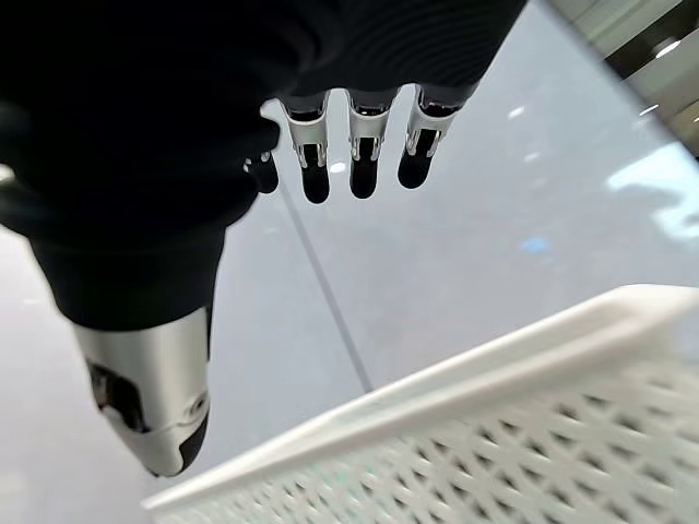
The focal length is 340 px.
[INFO] the spot at x=689, y=233 vs the spot at x=341, y=58 nearer: The spot at x=341, y=58
[INFO] the spot at x=546, y=435 distance to camera: 13.5 cm
[INFO] camera proximity the spot at x=172, y=438 vs the spot at x=487, y=193: The spot at x=172, y=438
